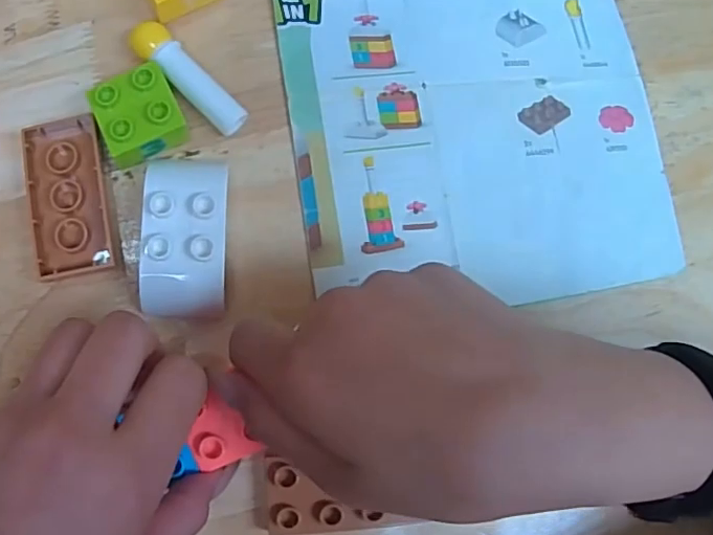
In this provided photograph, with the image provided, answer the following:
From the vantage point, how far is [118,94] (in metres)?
0.231

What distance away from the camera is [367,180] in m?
0.265

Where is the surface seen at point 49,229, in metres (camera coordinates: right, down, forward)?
(-0.119, -0.014, 0.230)

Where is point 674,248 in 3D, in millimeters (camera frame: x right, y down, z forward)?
(155, -9, 286)

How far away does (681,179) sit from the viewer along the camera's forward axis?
0.963 ft

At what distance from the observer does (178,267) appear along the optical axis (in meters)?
0.227

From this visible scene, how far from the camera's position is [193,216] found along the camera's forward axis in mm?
229

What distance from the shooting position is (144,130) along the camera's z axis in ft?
0.760

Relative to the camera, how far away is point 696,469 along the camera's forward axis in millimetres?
164

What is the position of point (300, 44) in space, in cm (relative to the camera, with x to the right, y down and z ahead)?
(-2.3, -9.7, 26.9)

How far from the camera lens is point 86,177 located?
238 millimetres

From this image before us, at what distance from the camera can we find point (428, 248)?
10.43 inches
